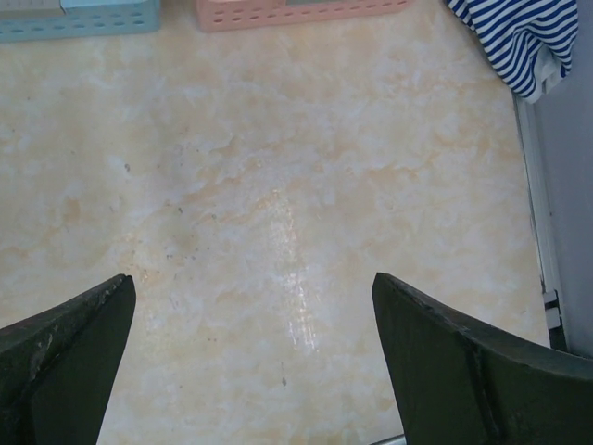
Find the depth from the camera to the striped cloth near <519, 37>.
It's about 39 centimeters away.

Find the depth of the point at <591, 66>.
It's about 41 centimeters away.

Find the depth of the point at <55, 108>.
It's about 31 centimeters away.

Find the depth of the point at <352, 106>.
It's about 37 centimeters away.

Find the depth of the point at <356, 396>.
It's about 39 centimeters away.

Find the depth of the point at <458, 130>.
It's about 40 centimeters away.

